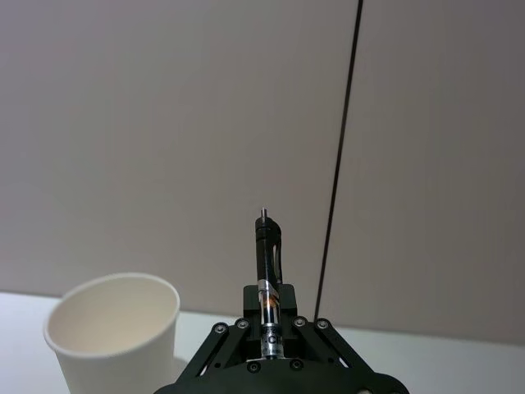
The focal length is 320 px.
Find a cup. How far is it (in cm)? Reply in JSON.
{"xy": [111, 336], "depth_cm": 26.0}
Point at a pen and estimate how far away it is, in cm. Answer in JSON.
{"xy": [264, 255], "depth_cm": 17.1}
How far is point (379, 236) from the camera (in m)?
0.329
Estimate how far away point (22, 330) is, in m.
0.351
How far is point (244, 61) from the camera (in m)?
0.285
